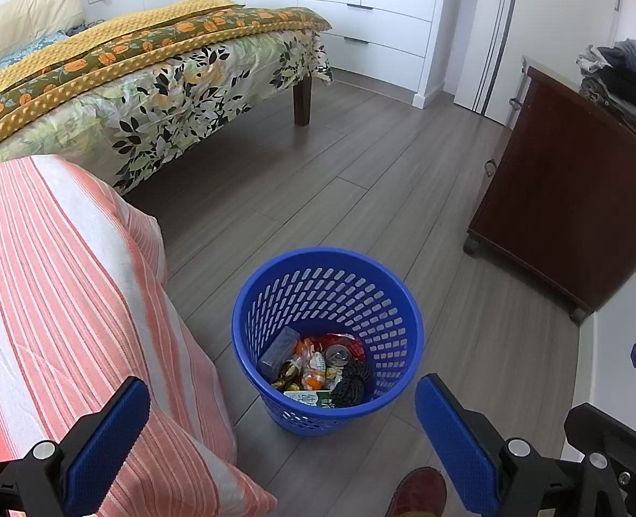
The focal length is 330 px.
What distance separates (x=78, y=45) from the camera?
0.685 metres

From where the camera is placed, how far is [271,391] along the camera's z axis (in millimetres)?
347

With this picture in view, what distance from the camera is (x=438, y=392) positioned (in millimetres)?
97

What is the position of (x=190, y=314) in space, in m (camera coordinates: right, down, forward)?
(-0.283, 0.122, 0.689)

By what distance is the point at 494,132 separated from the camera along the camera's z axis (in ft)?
5.269

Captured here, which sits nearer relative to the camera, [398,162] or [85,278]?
[85,278]

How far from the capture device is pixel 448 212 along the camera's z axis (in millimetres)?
1021

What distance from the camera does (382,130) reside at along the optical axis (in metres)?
1.366

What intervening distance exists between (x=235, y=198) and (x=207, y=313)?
39.7 cm

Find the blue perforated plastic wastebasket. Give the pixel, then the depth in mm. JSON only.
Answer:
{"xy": [327, 258], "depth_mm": 503}

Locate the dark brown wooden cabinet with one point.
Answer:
(575, 210)

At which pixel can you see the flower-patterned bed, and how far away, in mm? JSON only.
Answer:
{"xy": [155, 91], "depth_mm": 607}

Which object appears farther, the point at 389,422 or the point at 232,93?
the point at 232,93

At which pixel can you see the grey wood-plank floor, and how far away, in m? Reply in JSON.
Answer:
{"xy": [369, 188], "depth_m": 1.054}

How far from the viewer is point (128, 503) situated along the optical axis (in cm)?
10.2

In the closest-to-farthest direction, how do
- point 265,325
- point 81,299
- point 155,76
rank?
1. point 81,299
2. point 265,325
3. point 155,76

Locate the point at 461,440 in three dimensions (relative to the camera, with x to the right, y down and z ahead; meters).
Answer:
(0.042, 0.049, 0.076)

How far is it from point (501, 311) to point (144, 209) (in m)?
1.059

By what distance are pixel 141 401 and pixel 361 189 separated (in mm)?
1009

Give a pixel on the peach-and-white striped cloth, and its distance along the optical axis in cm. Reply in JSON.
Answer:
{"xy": [14, 307], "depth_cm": 15.1}

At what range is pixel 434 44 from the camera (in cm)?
136.7

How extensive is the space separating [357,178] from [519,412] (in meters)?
0.850
